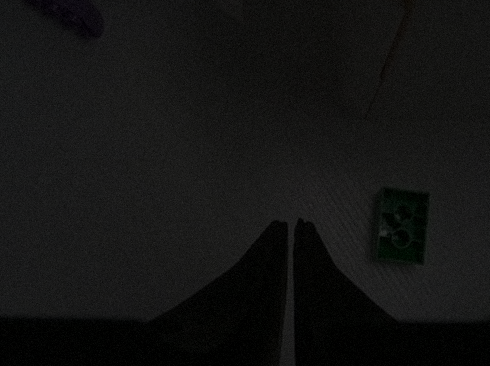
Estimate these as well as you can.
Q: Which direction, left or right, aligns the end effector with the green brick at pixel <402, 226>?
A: Easy: right.
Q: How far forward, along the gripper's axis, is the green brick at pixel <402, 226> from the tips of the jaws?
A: 10.8 cm or so.
